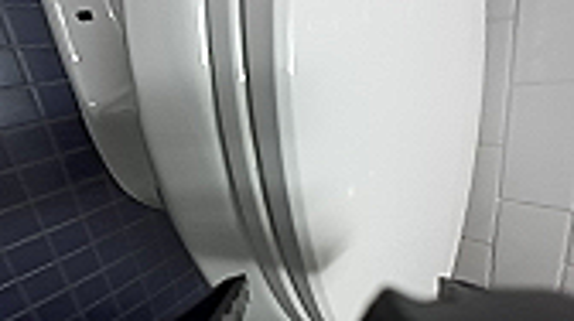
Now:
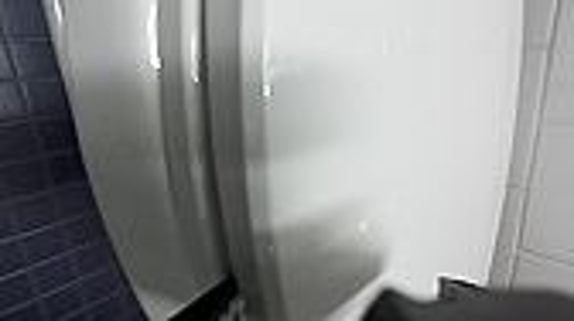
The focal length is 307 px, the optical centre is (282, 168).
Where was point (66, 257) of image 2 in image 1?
[90, 249]
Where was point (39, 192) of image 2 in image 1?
[59, 190]
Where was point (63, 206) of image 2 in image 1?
[82, 201]
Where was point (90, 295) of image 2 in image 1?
[115, 282]
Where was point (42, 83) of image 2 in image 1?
[52, 87]
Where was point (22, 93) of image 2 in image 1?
[34, 98]
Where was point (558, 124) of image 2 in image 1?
[528, 86]
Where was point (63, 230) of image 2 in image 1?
[84, 224]
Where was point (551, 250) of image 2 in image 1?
[530, 199]
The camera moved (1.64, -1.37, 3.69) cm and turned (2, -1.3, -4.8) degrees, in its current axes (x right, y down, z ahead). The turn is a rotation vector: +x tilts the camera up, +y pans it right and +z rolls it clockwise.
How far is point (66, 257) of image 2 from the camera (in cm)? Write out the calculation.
Match in image 1: (90, 249)
Lens distortion: small
Corrected for the turn = (90, 249) rotated by (-2, 1.3, 4.8) degrees = (91, 243)
Disparity in x = 91 - 66 = 25 px
Pixels from centre = 91 - 282 = -191 px
Depth = (focal length * move right - pixels from centre * move ahead) / disparity = (307 * 1.64 - (-191) * 3.69) / 25 = (503.48 - (-704.79)) / 25 = 1208.27 / 25 = 48.3 cm
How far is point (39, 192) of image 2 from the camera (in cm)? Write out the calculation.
Match in image 1: (59, 190)
Lens distortion: small
Corrected for the turn = (59, 190) rotated by (-2, 1.3, 4.8) degrees = (68, 182)
Disparity in x = 68 - 39 = 29 px
Pixels from centre = 68 - 282 = -214 px
Depth = (focal length * move right - pixels from centre * move ahead) / disparity = (307 * 1.64 - (-214) * 3.69) / 29 = (503.48 - (-789.66)) / 29 = 1293.14 / 29 = 44.6 cm
